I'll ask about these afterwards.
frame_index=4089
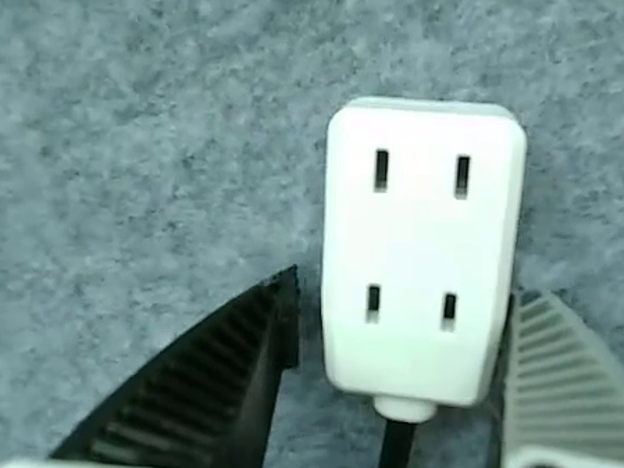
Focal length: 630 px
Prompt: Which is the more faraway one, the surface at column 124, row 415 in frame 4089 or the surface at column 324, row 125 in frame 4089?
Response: The surface at column 324, row 125 in frame 4089

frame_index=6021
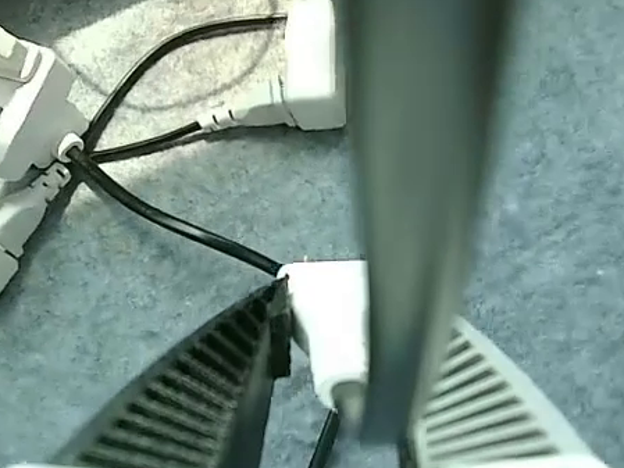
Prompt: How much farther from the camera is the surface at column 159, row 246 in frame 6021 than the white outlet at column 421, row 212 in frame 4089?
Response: 0.153 meters

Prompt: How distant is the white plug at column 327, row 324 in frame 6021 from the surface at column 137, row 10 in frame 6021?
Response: 0.223 meters

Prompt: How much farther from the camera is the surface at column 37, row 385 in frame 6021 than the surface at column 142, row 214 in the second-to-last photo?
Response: 0.120 meters

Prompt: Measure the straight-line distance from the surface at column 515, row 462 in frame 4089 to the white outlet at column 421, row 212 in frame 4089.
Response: 0.039 meters

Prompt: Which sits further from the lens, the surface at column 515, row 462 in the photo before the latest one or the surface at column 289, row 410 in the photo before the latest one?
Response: The surface at column 289, row 410 in the photo before the latest one

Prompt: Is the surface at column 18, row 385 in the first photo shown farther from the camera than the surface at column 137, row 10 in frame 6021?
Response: No

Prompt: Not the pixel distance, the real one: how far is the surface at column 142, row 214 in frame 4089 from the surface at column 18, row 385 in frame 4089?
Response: 0.050 meters

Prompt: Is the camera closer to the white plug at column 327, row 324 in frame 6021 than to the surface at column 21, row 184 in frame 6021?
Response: Yes

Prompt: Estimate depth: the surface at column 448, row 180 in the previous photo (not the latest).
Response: 0.098 meters

